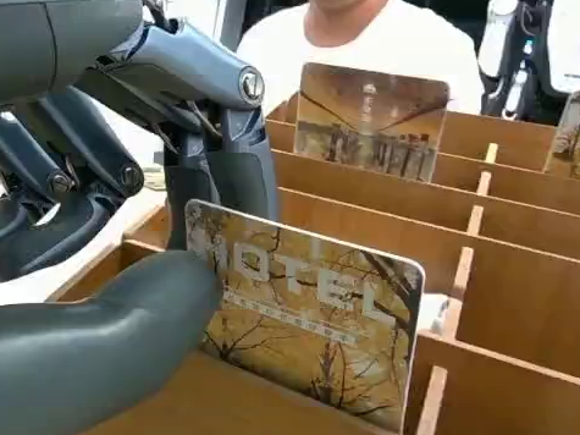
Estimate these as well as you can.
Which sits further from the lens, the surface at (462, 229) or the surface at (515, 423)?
the surface at (462, 229)

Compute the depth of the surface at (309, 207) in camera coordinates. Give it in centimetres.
19.3 cm

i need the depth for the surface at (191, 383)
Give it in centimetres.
13.6 cm

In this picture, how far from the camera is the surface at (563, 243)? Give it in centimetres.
18.8 cm

